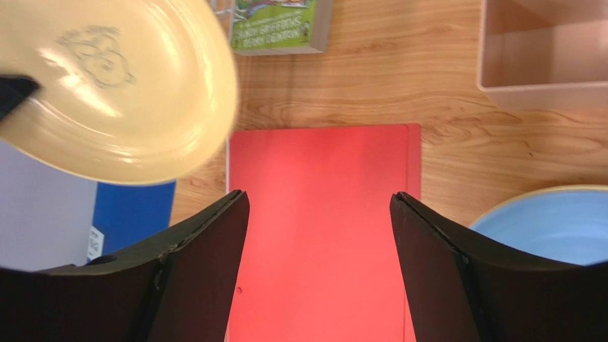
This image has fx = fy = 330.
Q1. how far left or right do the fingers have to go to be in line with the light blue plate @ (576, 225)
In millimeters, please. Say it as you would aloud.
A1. one hundred seventy-five millimetres to the right

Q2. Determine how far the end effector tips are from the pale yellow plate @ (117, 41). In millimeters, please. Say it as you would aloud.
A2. one hundred eighty-five millimetres

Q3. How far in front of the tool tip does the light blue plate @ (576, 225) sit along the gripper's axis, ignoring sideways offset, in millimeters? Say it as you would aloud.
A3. twenty-two millimetres

